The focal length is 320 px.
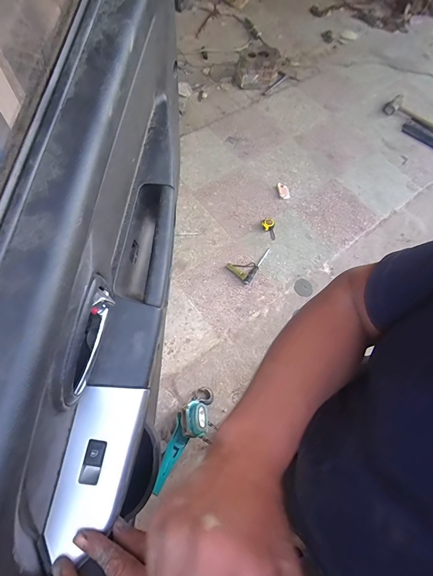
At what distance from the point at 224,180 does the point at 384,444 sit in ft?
5.90

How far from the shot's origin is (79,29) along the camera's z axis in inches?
12.74

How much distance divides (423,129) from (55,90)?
2.49m

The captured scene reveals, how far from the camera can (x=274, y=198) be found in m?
1.81

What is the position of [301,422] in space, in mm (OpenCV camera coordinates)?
(78, 124, 292)

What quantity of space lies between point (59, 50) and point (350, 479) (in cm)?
49.6

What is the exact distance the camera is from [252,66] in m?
2.15

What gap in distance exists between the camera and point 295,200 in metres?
1.80

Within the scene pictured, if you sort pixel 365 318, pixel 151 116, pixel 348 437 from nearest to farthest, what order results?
pixel 348 437 < pixel 365 318 < pixel 151 116

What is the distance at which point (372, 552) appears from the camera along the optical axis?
0.26 metres

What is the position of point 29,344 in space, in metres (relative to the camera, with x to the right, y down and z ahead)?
(-0.145, 0.044, 0.246)

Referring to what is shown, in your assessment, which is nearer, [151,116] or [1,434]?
[1,434]

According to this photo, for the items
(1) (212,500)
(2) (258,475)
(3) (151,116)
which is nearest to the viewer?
(1) (212,500)

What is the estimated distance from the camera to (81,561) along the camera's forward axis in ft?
1.04

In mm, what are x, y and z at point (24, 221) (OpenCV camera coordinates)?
(-161, -56, 266)

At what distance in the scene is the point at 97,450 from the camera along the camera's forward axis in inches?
13.65

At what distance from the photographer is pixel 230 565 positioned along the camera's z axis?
18.2 cm

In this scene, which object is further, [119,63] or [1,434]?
[119,63]

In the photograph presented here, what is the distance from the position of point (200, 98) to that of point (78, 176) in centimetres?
222.8

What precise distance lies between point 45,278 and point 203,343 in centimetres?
123.3

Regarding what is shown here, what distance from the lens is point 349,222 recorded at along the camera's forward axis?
1.77 m

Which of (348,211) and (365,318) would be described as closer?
(365,318)

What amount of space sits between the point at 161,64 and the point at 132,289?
0.34 meters
